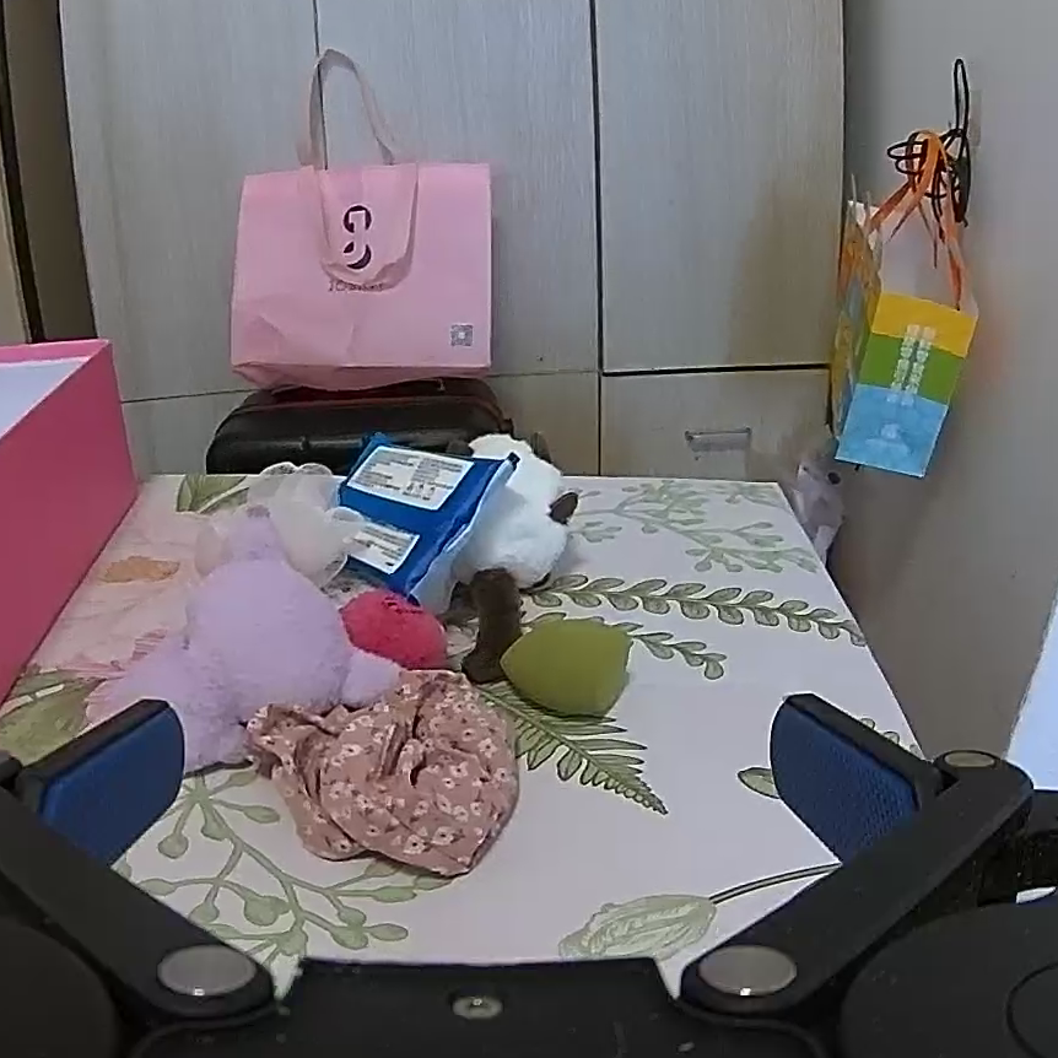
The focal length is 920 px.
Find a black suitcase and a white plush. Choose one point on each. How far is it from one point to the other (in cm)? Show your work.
Black suitcase: at (436, 414), depth ≈ 107.5 cm
White plush: at (518, 536), depth ≈ 44.4 cm
Difference across the image ≈ 13.7 cm
Depth difference = 107.5 - 44.4 = 63.1 cm
Straight-line distance = √(difference across the image² + depth difference²) = √(13.7² + 63.1²) = 64.6 cm
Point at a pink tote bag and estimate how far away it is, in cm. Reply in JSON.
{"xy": [361, 270], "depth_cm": 105.6}
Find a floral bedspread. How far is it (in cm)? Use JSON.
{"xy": [647, 835], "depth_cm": 31.6}
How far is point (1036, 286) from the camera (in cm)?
68.0
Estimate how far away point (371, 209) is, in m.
1.06
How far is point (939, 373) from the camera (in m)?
0.79
